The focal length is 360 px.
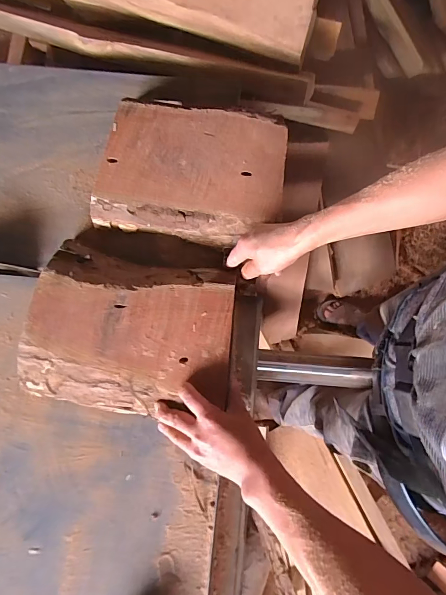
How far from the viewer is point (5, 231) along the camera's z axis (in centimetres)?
63.4

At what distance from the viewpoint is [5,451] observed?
0.590 meters

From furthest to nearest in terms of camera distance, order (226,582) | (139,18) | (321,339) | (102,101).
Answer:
(321,339), (139,18), (102,101), (226,582)

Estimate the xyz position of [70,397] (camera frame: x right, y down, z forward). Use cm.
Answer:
(-23.0, 14.8, 57.8)

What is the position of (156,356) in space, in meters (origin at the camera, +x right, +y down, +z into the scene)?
(-0.094, 0.082, 0.545)

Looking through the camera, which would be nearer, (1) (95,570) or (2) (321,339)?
(1) (95,570)

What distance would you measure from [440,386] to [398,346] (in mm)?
88

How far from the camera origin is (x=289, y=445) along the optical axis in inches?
46.19

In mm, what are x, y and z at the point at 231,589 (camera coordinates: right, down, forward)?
(15, 400, 537)

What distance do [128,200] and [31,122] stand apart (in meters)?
0.288

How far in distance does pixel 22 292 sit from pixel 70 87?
1.306ft

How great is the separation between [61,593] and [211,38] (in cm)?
101.7

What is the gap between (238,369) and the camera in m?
0.585

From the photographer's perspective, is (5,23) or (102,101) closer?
(102,101)

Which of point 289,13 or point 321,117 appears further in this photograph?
point 321,117

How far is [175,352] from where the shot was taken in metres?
0.545

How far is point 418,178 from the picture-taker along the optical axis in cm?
36.8

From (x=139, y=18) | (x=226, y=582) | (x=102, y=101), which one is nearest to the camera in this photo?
(x=226, y=582)

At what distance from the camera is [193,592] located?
54.4cm

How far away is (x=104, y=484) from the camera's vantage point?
1.879 ft

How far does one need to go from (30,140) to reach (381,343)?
0.700 meters

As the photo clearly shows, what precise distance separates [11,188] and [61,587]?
0.629 metres

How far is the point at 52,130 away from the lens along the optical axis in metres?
0.673
